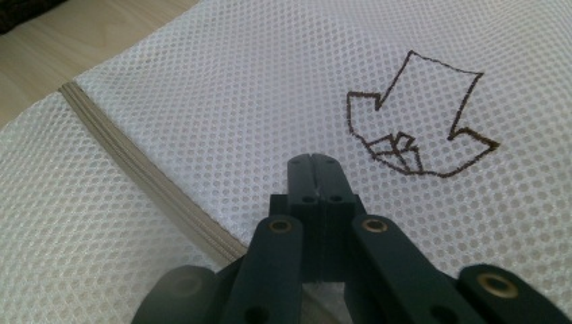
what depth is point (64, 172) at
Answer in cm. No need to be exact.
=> Looks like 12 centimeters.
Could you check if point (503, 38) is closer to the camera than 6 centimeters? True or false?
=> false
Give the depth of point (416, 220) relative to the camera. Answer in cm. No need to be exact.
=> It's about 9 centimeters away.
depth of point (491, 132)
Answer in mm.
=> I'd say 99 millimeters.
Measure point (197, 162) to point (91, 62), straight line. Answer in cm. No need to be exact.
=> Around 11 centimeters, point to point.
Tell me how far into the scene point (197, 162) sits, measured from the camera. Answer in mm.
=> 110 millimeters.
